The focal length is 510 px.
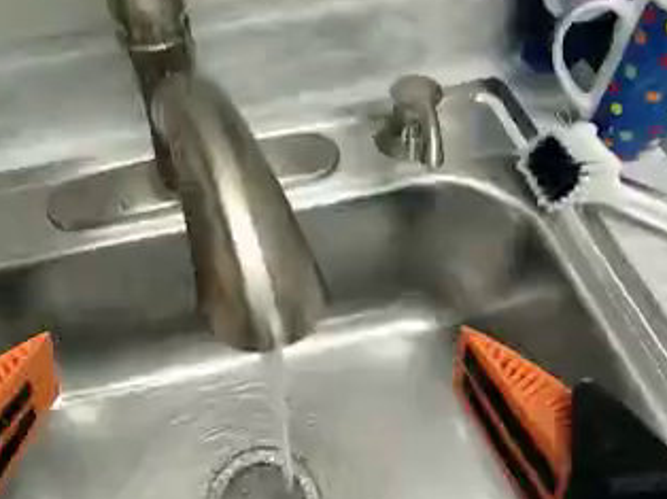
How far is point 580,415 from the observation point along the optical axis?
0.135 metres

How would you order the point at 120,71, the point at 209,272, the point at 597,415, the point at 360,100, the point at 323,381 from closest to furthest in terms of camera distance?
the point at 597,415, the point at 209,272, the point at 120,71, the point at 360,100, the point at 323,381

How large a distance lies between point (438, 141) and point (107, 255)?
0.285 meters

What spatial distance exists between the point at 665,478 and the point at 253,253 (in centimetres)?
12.7

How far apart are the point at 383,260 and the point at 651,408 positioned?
0.786 feet

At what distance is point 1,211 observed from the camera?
0.408m

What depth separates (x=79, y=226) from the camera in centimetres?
40.5

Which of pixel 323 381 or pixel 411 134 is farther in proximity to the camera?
pixel 323 381

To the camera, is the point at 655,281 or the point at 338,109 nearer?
the point at 655,281

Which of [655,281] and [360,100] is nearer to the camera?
[655,281]

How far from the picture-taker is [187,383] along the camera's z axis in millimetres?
541

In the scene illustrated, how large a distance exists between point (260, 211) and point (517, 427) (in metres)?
0.107

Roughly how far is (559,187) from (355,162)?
161 mm

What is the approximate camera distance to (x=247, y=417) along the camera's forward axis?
538mm

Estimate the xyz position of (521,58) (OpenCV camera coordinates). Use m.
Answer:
(0.181, -0.188, 0.526)

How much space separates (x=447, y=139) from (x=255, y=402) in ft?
1.081

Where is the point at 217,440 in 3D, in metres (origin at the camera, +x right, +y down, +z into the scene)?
(-0.121, 0.199, 0.524)

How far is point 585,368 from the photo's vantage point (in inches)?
16.79

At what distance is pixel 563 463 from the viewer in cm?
13.1

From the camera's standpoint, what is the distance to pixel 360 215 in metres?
0.467

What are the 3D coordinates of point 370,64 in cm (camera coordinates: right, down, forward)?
(3.4, -17.9, 49.8)

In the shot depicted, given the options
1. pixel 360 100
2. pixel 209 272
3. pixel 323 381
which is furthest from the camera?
pixel 323 381

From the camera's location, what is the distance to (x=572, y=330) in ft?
1.416
